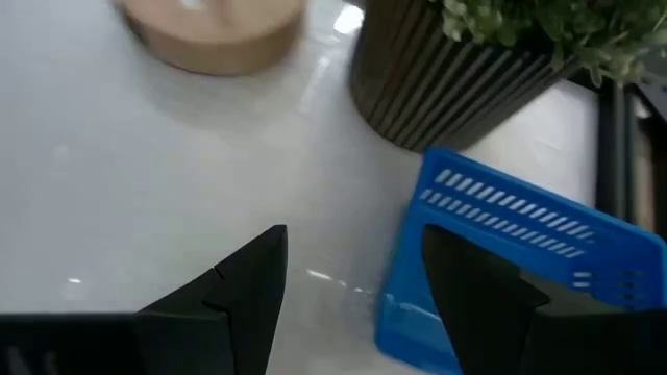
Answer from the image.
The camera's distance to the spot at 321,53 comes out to 27.5 cm.
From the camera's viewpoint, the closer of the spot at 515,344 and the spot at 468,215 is the spot at 515,344.
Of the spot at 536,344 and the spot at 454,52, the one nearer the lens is the spot at 536,344.
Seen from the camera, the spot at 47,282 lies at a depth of 19.4 cm.
